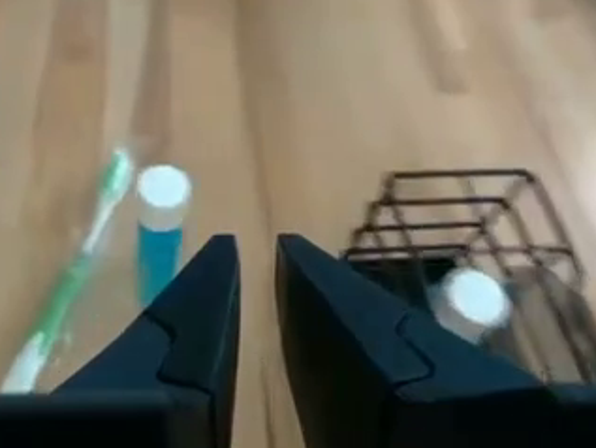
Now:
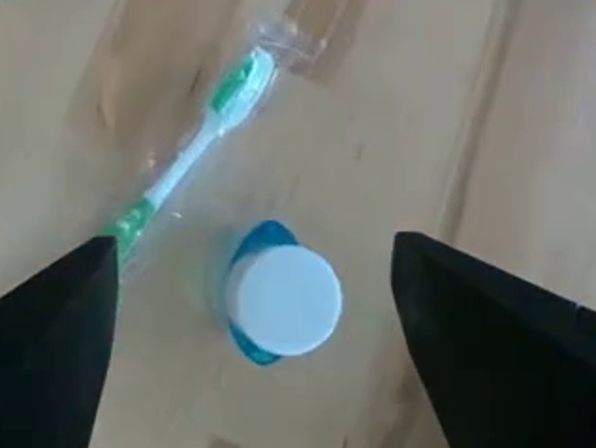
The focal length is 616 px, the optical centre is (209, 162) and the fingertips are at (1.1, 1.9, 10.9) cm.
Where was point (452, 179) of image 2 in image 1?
[255, 183]
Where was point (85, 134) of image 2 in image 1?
[32, 231]
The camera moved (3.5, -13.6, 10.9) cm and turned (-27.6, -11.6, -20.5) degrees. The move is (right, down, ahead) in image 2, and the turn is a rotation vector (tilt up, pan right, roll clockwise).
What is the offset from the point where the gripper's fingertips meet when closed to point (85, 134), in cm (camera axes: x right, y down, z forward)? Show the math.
In image 1: (32, 231)
Lens distortion: small
With the camera's turn undone = (32, 231) rotated by (27.6, 11.6, 20.5) degrees = (194, -117)
Shift in y = -117 − 134 = -251 px
Pixels from centre = -117 − 162 = -279 px
Depth = (focal length × move down − pixels from centre × move ahead) ÷ shift = (616 × (-13.6) − (-279) × 10.9) ÷ (-251) = (-8377.6 − (-3041.1)) ÷ (-251) = -5336.5 ÷ (-251) = 21.3 cm
Right of the camera = (x − centre x) × depth ÷ focal length = (85 − 209) × 21.3 ÷ 616 = -4.3 cm
Down from the camera = (y − centre y) × depth ÷ focal length = (134 − 162) × 21.3 ÷ 616 = -1.0 cm
From the fingertips = (right, down, depth) − fingertips = (-4.3, -1.0, 21.3) − (1.1, 1.9, 10.9) = (-5.4, -2.9, 10.4) cm
If I closed now, would that point be between the fingertips? no
